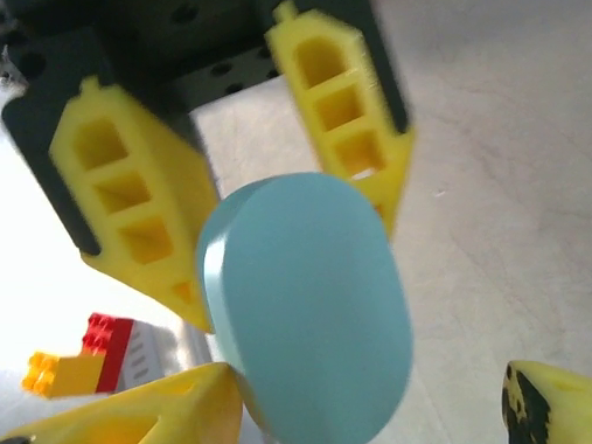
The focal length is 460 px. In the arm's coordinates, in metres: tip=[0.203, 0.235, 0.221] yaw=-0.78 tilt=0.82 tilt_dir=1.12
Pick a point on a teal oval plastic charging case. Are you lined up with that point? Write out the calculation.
Teal oval plastic charging case: at (301, 284)
Going straight down, the gripper lands at: (372, 386)
Error right in the image ≈ -0.008 m
Error up in the image ≈ 0.018 m
Image right, in the arm's axes = (cos(yaw), sin(yaw)) = (cos(-0.78), sin(-0.78)) = (0.711, -0.703)
Image up, in the arm's axes = (-sin(yaw), cos(yaw)) = (0.703, 0.711)
Move = error right × image right + error up × image up = -0.008 × (0.711, -0.703) + 0.018 × (0.703, 0.711) = (0.007, 0.018) m
Goal = tip + move = (0.203, 0.235) + (0.007, 0.018) = (0.210, 0.253) m
Distance to move = √(0.007² + 0.018²) = 0.019 m
Lined up (within 0.02 m)? 0.019 < 0.02, so yes
